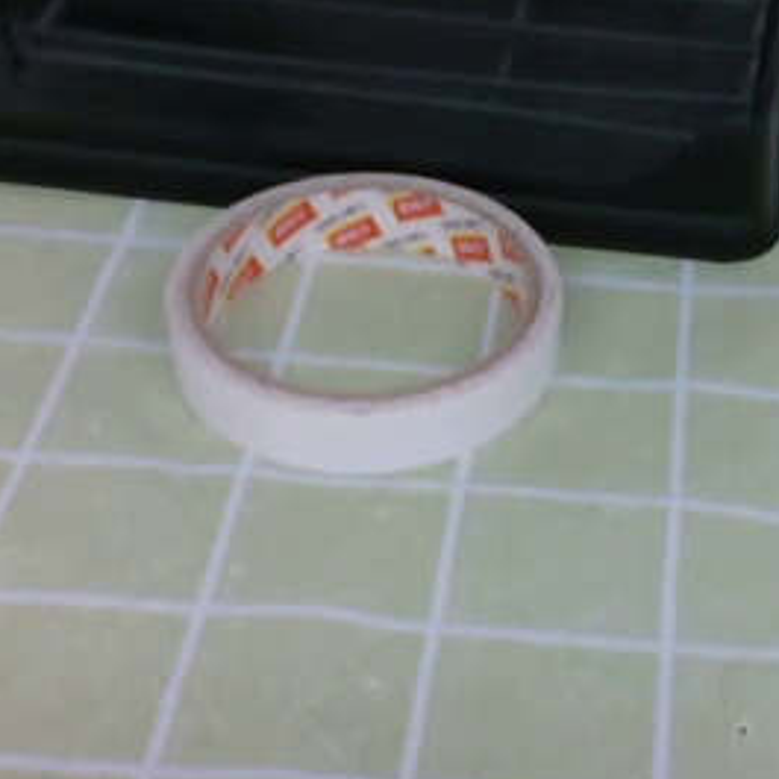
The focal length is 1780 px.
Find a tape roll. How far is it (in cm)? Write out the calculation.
Position in the image: (336, 433)
Opposite edges: (169, 323), (559, 323)
Apparent span = 559 − 169 = 390 px
True span ≈ 8.8 cm
Depth = focal length × true span ÷ apparent span = 1780 × 8.8 ÷ 390 = 40.2 cm
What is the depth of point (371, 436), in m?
0.395
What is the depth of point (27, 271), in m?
0.430
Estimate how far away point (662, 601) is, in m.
0.383
